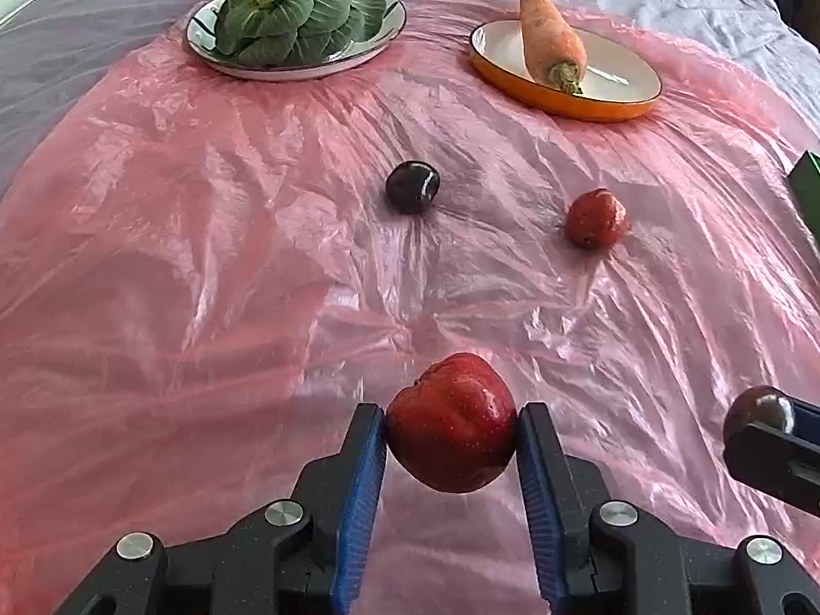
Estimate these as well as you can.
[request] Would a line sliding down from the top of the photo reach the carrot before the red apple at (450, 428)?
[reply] yes
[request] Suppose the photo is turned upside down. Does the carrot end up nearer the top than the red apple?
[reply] no
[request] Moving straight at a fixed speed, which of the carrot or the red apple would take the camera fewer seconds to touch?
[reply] the red apple
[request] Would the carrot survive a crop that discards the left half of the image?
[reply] yes
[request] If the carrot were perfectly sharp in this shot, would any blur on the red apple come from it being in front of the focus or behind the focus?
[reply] in front of the focus
